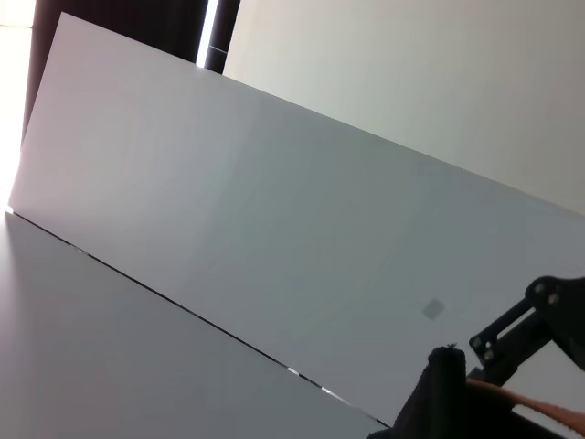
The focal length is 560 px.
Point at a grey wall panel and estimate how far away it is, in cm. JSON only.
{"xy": [274, 200], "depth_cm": 79.7}
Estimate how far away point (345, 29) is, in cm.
148.6
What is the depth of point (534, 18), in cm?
132.4
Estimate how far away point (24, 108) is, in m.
1.413
